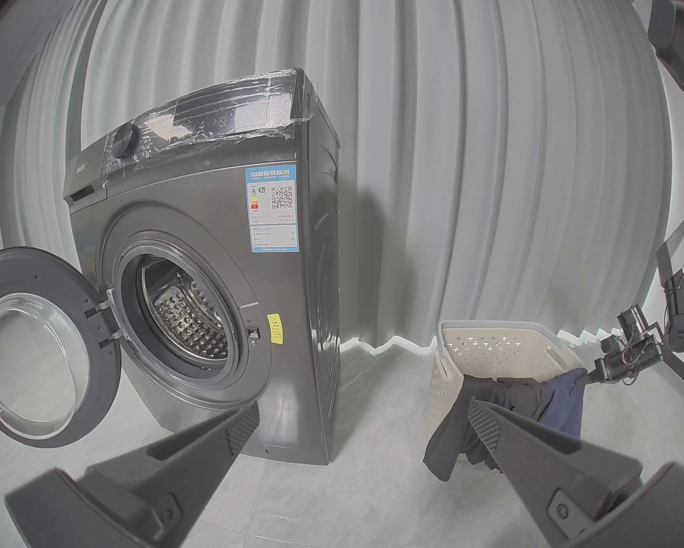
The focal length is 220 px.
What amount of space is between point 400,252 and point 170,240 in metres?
0.79

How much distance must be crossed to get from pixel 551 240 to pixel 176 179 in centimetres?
129.8

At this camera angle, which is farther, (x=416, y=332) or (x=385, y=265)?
(x=416, y=332)

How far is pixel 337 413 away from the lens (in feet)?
2.27

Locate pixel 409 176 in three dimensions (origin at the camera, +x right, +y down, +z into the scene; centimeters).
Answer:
(25.9, -38.7, 82.0)

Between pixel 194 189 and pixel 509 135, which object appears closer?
pixel 194 189

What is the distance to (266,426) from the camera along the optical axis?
1.450ft

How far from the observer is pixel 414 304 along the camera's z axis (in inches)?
38.33

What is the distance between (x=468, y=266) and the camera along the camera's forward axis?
865mm

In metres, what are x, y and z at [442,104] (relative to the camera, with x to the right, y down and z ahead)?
(0.353, -0.631, 0.665)

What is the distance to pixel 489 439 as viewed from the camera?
0.221 ft

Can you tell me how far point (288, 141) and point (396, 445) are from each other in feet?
2.59

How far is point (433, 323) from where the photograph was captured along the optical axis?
0.95m

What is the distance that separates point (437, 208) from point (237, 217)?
2.426 feet

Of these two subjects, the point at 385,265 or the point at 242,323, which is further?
the point at 385,265

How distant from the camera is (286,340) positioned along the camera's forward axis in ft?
1.14

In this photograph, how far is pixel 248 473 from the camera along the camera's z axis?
0.47 metres
